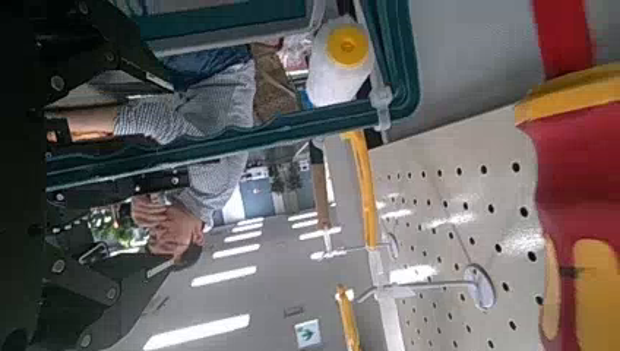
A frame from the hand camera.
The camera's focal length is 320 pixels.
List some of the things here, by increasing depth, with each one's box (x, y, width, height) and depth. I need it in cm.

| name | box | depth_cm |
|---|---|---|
| red and yellow package | [516, 64, 104, 287] | 6.8 |
| green plastic basket | [47, 0, 373, 192] | 12.9 |
| white bottle with yellow cap | [306, 16, 68, 91] | 19.9 |
| white metal display hook | [355, 265, 142, 45] | 25.8 |
| white perforated panel | [371, 107, 173, 244] | 27.5 |
| ceiling light | [143, 314, 107, 37] | 317.7 |
| ceiling light | [192, 266, 65, 21] | 380.1 |
| ceiling light | [212, 244, 48, 15] | 405.5 |

